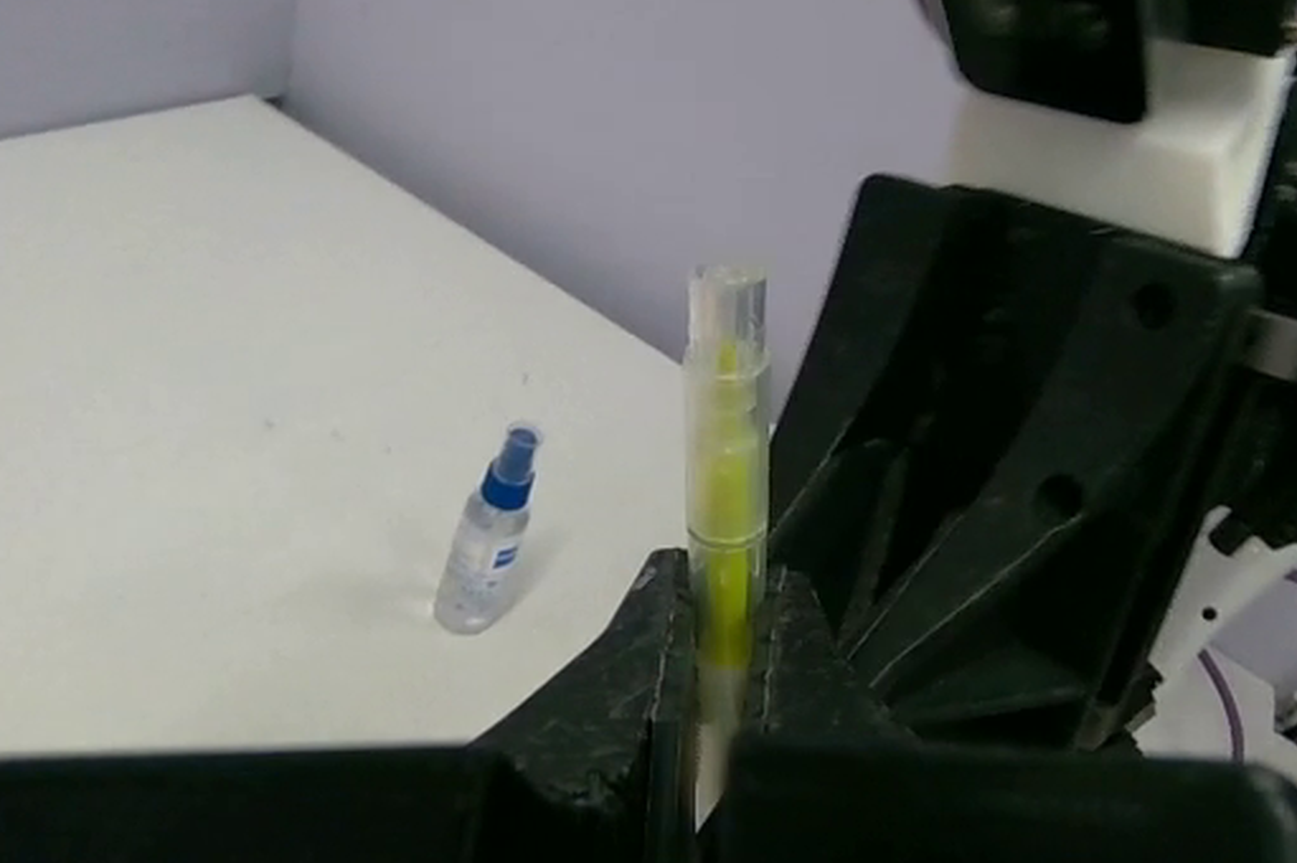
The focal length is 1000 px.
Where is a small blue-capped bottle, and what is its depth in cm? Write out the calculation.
Location: (475, 595)
Edge pixels: (460, 518), (520, 537)
Size in the image = √((520 - 460)² + (537 - 518)²) = 63 px
Real size ≈ 3.0 cm
Distance = focal length × real size / size in the image = 1000 × 3.0 / 63 = 47.6 cm
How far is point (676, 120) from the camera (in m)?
0.749
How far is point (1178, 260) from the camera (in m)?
0.154
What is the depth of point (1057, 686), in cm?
17.4
